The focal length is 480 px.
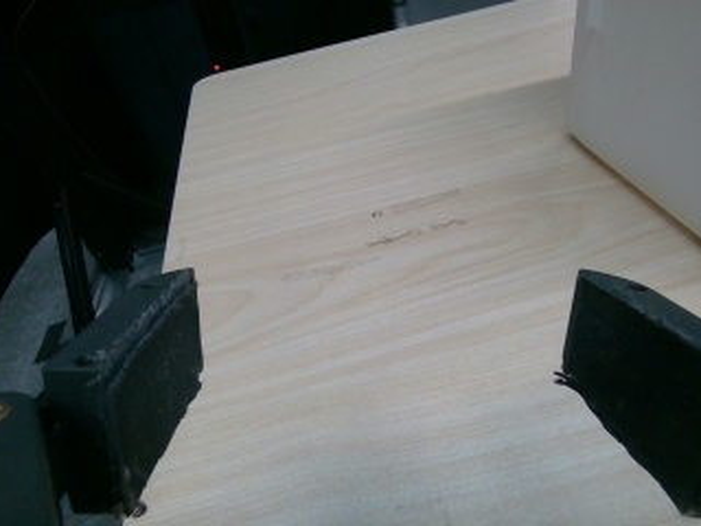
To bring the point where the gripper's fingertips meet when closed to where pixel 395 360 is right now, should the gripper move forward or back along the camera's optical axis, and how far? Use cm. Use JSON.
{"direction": "forward", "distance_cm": 8.7}

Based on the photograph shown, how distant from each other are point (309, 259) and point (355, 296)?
0.040 metres

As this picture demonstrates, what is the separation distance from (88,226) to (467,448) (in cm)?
125.4

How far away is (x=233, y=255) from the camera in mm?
270

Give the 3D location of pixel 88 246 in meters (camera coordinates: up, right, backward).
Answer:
(0.043, -0.677, -1.211)

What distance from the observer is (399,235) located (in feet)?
0.845

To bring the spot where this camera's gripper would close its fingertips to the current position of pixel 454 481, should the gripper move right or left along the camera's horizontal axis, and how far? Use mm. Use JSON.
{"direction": "right", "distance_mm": 28}

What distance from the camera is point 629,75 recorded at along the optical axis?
0.229 metres

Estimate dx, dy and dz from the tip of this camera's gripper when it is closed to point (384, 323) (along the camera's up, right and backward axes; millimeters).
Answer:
(-20, 8, -102)

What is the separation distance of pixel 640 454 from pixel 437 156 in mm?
247

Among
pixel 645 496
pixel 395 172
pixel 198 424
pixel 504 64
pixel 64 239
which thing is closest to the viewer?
pixel 645 496

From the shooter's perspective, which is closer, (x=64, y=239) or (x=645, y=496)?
(x=645, y=496)

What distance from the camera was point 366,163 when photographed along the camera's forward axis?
317mm

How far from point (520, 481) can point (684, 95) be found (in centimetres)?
17.2

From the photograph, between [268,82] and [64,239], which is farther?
[64,239]

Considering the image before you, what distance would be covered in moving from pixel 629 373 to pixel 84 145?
4.314 ft

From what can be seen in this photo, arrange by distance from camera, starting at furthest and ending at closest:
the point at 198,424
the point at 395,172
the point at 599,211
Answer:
the point at 395,172 → the point at 599,211 → the point at 198,424

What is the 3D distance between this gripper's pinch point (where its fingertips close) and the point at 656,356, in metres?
0.056

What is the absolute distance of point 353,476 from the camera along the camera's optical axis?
0.550ft

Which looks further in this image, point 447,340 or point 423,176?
point 423,176

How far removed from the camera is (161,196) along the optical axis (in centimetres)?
134.3

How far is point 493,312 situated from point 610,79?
139mm

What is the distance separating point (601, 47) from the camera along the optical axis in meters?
0.243

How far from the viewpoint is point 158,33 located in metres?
1.107

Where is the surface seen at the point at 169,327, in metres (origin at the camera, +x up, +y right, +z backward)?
(-0.012, -0.033, -0.087)

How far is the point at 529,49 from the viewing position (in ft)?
1.316

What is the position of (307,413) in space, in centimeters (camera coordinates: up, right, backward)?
(-6.0, -1.7, -18.9)
